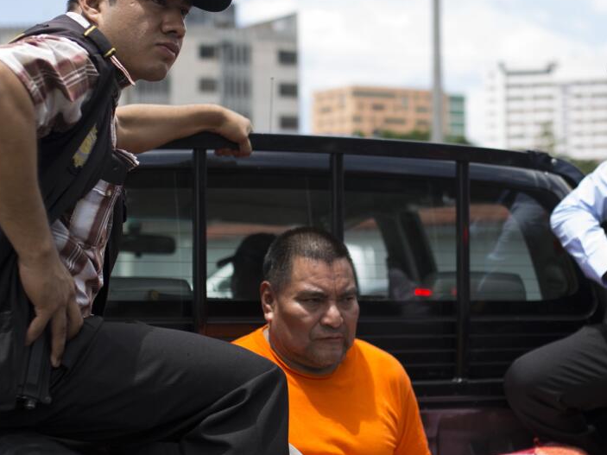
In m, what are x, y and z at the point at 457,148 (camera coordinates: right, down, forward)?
(0.47, -0.24, 3.35)

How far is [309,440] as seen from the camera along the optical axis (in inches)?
109

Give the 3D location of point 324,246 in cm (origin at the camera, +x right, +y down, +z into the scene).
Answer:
(6, 5, 294)

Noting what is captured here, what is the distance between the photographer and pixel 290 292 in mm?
2903

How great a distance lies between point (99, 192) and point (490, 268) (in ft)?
5.34

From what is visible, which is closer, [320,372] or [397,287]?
[320,372]

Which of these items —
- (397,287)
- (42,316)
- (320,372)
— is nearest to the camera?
(42,316)

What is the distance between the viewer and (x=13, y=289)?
187 cm

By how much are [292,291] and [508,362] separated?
814 millimetres

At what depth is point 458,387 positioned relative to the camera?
3226mm

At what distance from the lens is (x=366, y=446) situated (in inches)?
111

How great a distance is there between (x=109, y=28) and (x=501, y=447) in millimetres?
1793

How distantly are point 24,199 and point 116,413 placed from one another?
441 mm

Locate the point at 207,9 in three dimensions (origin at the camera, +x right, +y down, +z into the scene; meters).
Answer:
(-0.20, -0.47, 2.36)

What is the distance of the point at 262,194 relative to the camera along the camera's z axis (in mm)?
3307

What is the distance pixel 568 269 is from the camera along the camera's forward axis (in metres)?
3.57

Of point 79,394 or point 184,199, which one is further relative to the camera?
point 184,199

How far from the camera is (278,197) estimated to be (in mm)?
3302

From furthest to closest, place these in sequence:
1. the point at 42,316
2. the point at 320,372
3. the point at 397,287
the point at 397,287, the point at 320,372, the point at 42,316

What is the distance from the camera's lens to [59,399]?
196 centimetres

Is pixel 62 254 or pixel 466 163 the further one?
pixel 466 163

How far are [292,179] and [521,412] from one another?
966 millimetres

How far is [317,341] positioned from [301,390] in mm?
136
